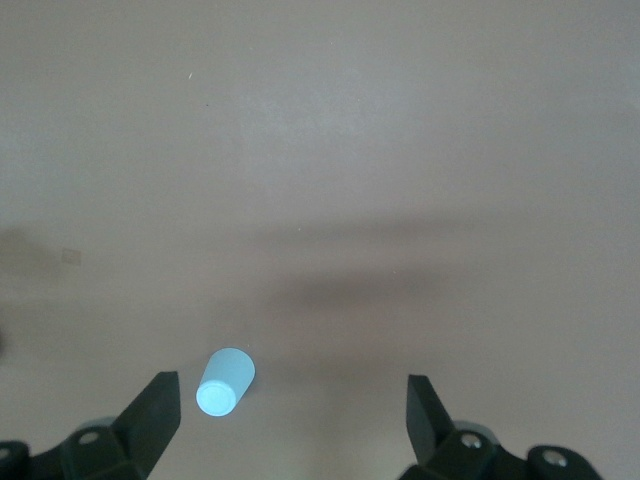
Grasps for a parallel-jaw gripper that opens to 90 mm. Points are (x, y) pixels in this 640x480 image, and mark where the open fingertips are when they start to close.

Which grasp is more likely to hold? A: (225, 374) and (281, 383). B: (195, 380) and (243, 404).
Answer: B

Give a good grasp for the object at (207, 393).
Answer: [[196, 373], [248, 397]]

